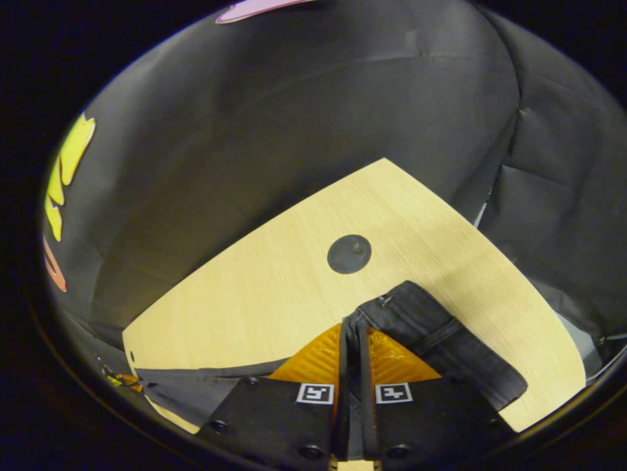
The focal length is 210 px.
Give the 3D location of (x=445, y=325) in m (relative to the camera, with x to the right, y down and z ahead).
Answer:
(0.098, 0.080, 0.124)

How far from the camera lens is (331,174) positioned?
0.31 m

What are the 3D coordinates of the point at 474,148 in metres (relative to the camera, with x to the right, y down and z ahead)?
(0.316, -0.211, 0.299)

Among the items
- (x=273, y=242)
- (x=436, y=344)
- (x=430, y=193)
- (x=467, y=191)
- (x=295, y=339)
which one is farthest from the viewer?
(x=467, y=191)

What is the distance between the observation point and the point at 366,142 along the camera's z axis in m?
0.28

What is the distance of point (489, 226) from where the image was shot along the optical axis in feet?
1.80

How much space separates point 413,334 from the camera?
0.422 feet

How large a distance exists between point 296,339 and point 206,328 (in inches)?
6.65

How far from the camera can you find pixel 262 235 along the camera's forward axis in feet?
1.06

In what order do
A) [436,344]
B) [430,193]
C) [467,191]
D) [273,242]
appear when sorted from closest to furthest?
[436,344]
[430,193]
[273,242]
[467,191]

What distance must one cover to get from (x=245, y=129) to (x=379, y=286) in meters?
0.25

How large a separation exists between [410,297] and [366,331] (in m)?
0.06

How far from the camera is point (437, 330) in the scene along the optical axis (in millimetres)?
124

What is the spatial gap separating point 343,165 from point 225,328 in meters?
0.32

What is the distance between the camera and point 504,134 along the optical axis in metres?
0.27

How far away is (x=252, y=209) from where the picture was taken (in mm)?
312

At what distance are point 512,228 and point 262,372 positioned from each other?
801 millimetres

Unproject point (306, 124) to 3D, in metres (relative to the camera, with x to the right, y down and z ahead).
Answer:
(-0.016, -0.161, 0.237)

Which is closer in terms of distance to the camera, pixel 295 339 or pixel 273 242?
pixel 295 339

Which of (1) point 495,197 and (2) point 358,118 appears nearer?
(2) point 358,118

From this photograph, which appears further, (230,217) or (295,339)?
(230,217)

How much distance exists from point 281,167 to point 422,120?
244mm

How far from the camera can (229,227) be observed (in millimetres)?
320
